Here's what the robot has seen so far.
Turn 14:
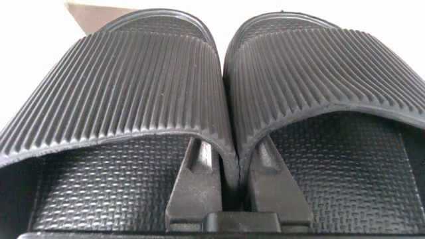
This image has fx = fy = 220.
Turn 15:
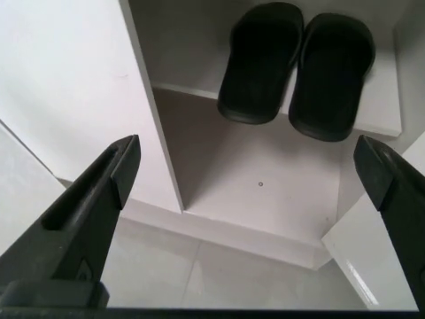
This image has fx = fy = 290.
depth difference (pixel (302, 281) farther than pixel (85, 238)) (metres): 0.512
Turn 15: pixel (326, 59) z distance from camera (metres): 0.359
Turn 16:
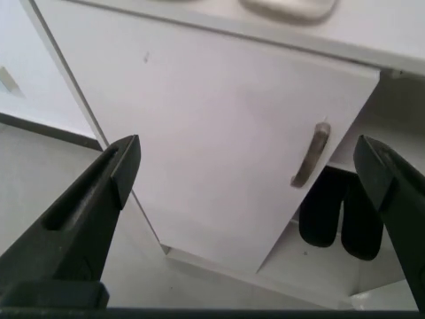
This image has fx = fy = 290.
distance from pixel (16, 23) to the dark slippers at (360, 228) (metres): 0.914
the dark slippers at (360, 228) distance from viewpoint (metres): 0.578
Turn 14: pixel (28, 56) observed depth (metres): 0.243
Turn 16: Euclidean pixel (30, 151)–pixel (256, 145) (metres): 1.050
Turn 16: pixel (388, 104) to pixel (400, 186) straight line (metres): 0.485
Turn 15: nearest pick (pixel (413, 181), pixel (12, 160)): pixel (413, 181)
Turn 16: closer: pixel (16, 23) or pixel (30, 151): pixel (16, 23)
